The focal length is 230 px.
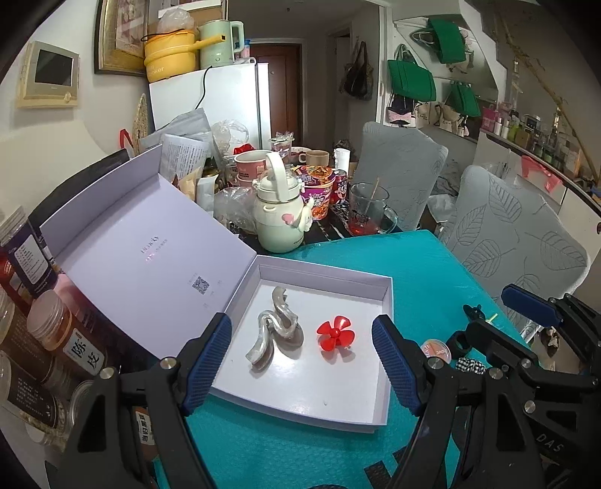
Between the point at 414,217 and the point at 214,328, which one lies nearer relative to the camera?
the point at 214,328

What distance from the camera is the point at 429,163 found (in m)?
0.65

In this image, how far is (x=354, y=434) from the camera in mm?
211

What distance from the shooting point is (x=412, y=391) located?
2.44 inches

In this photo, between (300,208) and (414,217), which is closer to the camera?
(300,208)

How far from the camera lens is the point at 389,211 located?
45.4 centimetres

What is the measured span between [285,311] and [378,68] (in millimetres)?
2038

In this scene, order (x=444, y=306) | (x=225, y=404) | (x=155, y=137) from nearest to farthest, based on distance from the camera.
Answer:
1. (x=225, y=404)
2. (x=444, y=306)
3. (x=155, y=137)

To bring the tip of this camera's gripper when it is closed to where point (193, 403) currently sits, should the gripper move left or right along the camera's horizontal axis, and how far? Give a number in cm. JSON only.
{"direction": "left", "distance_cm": 3.6}

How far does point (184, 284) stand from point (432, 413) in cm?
28.7

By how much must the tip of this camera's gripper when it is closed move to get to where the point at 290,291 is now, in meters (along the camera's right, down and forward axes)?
(-0.014, 0.027, 0.255)

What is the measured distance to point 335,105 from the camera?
99.45 inches

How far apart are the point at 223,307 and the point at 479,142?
1860 mm

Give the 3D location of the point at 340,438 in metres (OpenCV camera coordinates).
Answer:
(0.049, 0.219, 0.208)

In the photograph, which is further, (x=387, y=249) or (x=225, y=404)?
(x=387, y=249)

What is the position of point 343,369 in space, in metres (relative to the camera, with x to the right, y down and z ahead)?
(0.060, 0.155, 0.280)

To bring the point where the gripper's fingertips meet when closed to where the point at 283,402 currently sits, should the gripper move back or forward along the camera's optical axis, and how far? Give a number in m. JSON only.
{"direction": "forward", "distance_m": 0.115}

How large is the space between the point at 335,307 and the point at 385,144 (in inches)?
30.64

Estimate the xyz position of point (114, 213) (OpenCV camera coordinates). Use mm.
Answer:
(-252, -56, 237)

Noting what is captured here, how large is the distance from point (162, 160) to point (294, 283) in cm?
44.0

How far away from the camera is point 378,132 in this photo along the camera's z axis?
85.0 cm

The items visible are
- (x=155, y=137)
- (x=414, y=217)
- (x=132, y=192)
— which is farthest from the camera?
(x=414, y=217)

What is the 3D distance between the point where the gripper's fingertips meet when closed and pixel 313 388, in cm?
18.9

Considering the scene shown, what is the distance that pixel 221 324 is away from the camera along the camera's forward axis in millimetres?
102

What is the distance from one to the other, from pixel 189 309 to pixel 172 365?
8.17 inches

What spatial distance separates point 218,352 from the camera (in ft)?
0.31

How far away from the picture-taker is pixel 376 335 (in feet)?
0.35
